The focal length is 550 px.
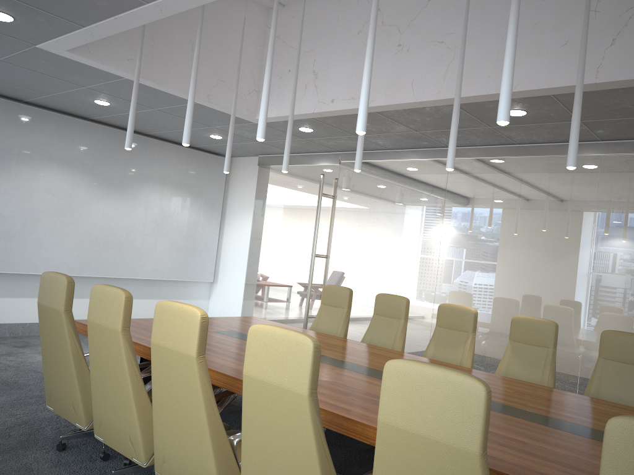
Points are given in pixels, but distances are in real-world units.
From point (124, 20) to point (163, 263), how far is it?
6.06 metres

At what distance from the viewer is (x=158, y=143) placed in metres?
9.73

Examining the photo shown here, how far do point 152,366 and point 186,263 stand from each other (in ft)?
23.8

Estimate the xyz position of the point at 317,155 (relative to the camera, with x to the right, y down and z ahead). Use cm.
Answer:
(2, -142, 952)

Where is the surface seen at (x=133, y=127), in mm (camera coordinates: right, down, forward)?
(-1913, -1145, 5722)

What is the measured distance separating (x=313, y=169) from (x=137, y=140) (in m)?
3.07

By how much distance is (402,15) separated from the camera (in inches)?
238

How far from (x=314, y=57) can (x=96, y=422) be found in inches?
191

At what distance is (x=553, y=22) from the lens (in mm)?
4958

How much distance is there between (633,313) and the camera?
623cm

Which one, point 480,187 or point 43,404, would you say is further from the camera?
point 480,187

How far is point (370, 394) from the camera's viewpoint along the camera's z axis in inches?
142

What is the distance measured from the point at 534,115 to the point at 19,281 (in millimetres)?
7516

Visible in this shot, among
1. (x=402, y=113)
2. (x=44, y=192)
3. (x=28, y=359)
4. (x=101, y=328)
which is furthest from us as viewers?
(x=44, y=192)

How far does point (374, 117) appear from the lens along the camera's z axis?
21.9 feet

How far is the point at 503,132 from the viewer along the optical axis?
263 inches

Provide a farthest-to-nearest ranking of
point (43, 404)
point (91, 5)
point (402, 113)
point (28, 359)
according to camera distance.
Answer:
point (28, 359), point (402, 113), point (43, 404), point (91, 5)

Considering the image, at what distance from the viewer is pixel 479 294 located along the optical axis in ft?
24.4

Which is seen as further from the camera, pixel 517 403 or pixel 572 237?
pixel 572 237

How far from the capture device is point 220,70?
6.93 metres

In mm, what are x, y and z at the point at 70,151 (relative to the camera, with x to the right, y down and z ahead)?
(-3840, -1338, 8568)

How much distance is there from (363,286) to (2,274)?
5.42 metres

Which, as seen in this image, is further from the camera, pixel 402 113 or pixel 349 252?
pixel 349 252
